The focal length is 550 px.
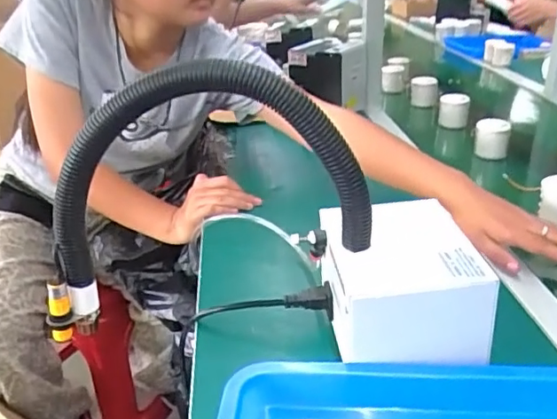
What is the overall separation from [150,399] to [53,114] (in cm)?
66.1

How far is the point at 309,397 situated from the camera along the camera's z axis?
0.478m

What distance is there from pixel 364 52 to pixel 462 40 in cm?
96.4

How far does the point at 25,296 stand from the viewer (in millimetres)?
889

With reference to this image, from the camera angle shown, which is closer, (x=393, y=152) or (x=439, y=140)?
(x=393, y=152)

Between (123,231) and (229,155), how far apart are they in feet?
0.878

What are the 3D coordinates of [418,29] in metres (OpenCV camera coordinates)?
(0.554, -0.712, 2.194)

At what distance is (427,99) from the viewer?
1.248m

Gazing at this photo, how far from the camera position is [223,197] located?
2.713 ft

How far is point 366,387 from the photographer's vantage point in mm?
476

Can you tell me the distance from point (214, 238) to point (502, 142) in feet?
1.746

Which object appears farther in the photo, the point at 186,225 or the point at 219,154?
the point at 219,154

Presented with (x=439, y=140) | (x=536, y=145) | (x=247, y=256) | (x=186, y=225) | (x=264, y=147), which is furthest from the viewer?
(x=536, y=145)

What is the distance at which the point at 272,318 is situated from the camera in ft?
1.876

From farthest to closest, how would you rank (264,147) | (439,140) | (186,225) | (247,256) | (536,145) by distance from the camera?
1. (536,145)
2. (439,140)
3. (264,147)
4. (186,225)
5. (247,256)

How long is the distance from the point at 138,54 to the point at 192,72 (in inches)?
19.39

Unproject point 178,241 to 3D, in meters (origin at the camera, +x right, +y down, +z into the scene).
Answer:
(-0.156, 0.049, 0.865)

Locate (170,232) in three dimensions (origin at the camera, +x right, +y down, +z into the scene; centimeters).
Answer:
(-16.7, 3.5, 85.8)

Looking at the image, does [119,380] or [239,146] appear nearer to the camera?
[239,146]

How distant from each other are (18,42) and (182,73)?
0.531 meters

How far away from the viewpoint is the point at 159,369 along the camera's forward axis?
1.117 meters

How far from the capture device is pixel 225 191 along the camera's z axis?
826mm

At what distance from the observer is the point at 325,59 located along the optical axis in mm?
1093
